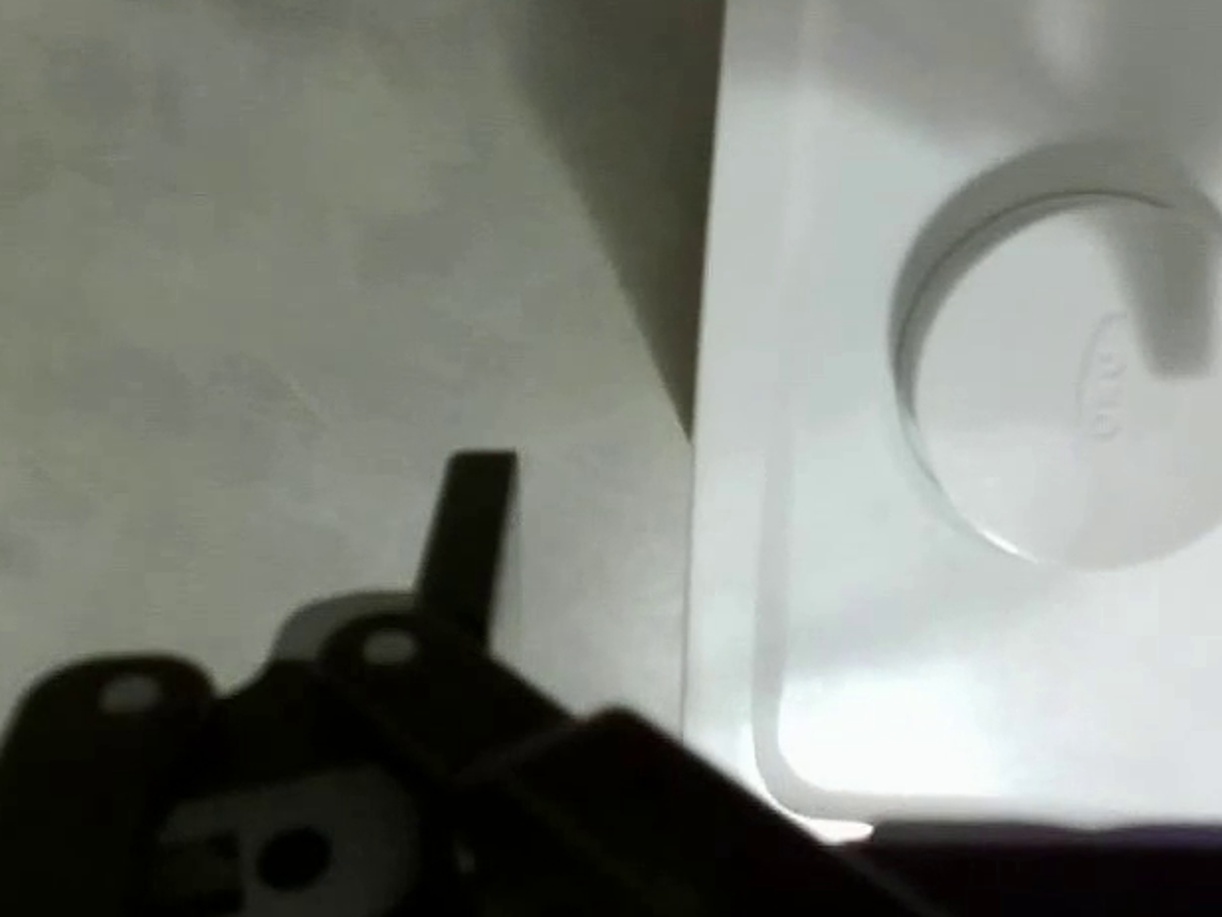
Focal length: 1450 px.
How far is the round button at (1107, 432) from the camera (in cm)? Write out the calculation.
True size ~ 5.3 cm
Edge pixels: (1061, 198), (1134, 563)
Size in the image = sqrt((1134 - 1061)**2 + (563 - 198)**2) = 372 px
Distance = focal length * true size / size in the image = 1450 * 5.3 / 372 = 20.7 cm
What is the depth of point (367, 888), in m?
0.115
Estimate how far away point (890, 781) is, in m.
0.214
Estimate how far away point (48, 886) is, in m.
0.088
